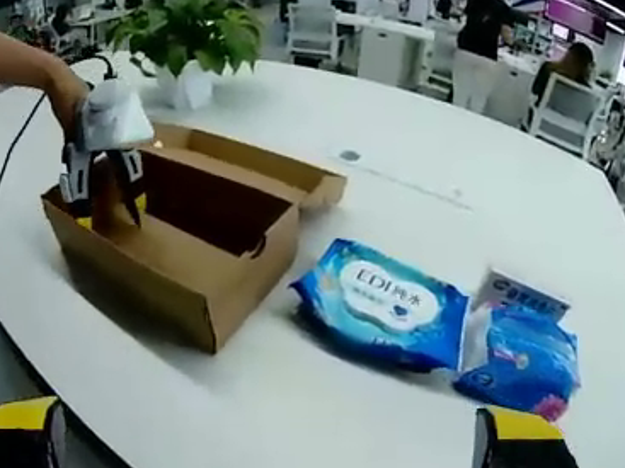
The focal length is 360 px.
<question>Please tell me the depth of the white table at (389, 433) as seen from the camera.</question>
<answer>Roughly 28.3cm.</answer>
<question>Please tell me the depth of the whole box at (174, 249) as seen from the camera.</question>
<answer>Roughly 43.0cm.</answer>
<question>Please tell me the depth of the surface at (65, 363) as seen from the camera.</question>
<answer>Roughly 28.6cm.</answer>
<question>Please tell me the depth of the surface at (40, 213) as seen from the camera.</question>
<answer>Roughly 46.0cm.</answer>
